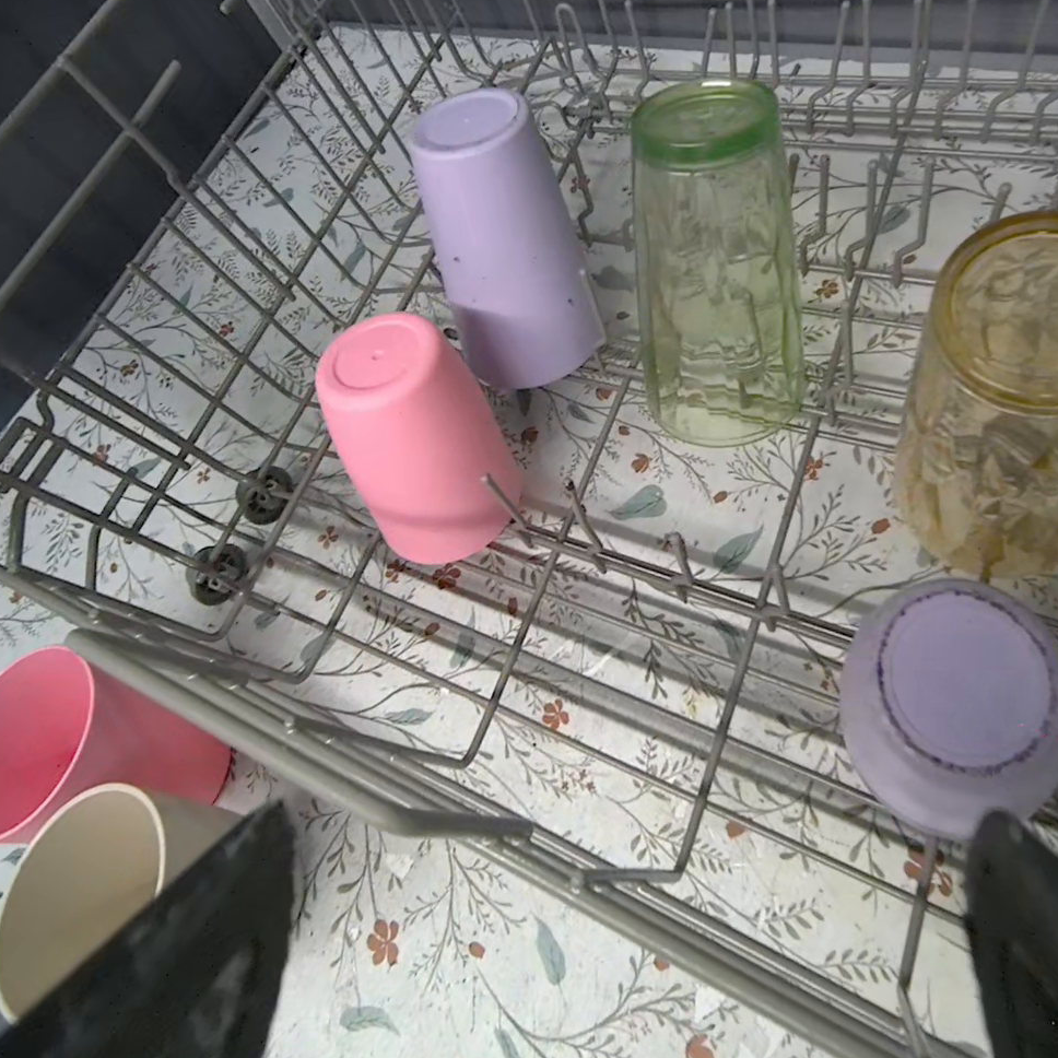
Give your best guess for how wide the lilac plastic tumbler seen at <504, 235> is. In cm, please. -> 7.0
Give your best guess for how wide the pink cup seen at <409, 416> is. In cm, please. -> 6.7
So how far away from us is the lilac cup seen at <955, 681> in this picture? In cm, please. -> 19.7
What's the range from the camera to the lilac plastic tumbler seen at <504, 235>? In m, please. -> 0.349
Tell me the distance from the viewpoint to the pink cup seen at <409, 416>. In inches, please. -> 12.3
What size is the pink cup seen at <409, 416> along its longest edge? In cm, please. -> 11.6
